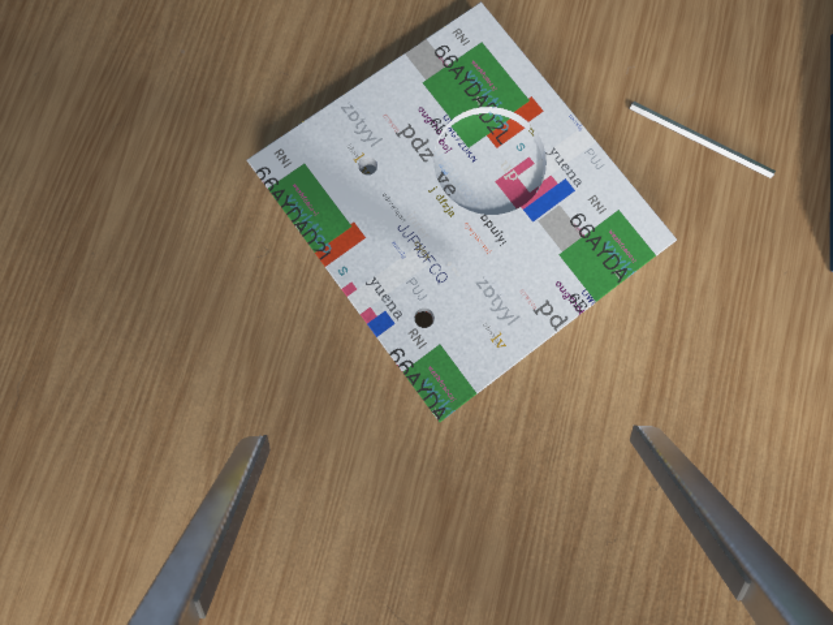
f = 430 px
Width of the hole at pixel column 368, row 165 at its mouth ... 0.008 metres
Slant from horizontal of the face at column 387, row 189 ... 0 degrees
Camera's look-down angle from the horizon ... 83 degrees
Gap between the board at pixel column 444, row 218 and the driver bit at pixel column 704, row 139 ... 0.030 metres
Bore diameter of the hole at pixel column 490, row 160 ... 0.049 metres
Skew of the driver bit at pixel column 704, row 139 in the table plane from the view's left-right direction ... 28 degrees
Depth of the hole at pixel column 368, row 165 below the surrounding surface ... 0.007 metres
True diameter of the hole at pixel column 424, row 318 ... 0.008 metres
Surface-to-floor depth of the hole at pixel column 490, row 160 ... 0.005 metres
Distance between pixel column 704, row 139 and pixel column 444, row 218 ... 0.128 metres
